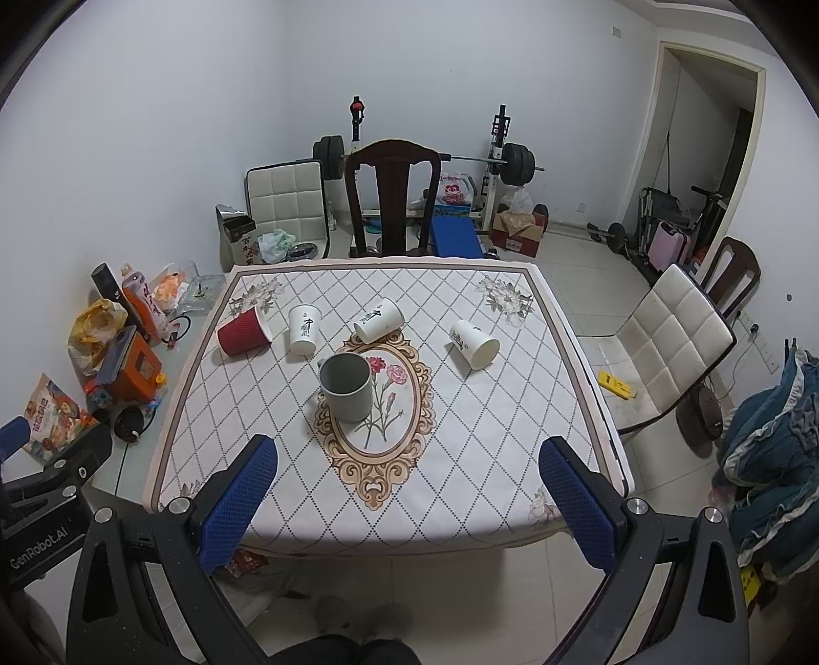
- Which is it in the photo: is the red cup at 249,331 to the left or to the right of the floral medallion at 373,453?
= left
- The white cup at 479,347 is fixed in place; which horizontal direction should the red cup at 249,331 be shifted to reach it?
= right
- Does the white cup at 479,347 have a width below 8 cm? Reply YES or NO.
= YES
